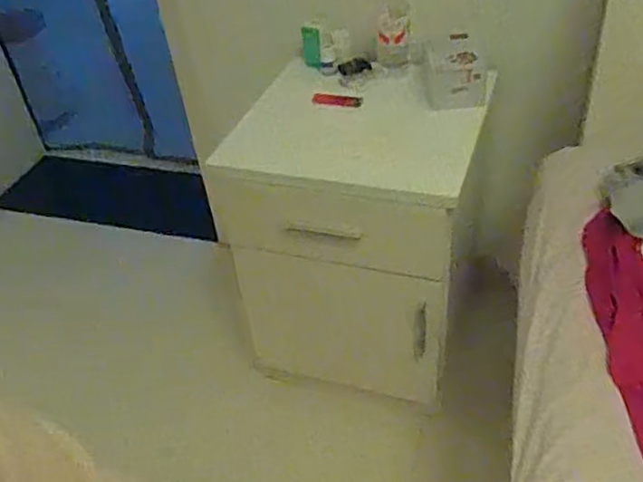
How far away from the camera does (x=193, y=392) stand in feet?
4.547

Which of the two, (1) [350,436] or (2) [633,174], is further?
(1) [350,436]

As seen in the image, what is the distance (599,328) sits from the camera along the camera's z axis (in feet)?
2.454

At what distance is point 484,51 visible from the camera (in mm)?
1269

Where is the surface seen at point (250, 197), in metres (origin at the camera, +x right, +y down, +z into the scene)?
(-0.109, -0.066, 1.003)

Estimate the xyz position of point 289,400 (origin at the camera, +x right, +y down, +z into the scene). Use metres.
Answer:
(-0.066, 0.327, 1.341)

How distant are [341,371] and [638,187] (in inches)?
26.68

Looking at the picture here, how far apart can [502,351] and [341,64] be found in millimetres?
605

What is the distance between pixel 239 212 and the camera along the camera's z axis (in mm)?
1036

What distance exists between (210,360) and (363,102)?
0.638 m

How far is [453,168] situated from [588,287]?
24.5cm

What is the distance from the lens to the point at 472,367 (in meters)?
1.249

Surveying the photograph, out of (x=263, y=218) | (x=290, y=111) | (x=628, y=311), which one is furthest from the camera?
(x=290, y=111)

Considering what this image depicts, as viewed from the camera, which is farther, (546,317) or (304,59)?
(304,59)

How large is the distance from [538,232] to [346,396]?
0.567m

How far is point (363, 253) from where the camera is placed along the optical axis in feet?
3.328

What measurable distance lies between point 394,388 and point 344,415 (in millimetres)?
119

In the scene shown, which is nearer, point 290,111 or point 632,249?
point 632,249

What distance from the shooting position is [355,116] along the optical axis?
1101mm

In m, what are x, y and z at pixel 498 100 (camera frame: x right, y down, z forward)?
(0.357, -0.284, 1.320)

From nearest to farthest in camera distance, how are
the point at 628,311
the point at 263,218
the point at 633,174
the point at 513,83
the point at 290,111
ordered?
the point at 628,311 → the point at 633,174 → the point at 263,218 → the point at 290,111 → the point at 513,83

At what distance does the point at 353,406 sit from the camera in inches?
51.37

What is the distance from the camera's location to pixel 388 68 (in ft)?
3.767
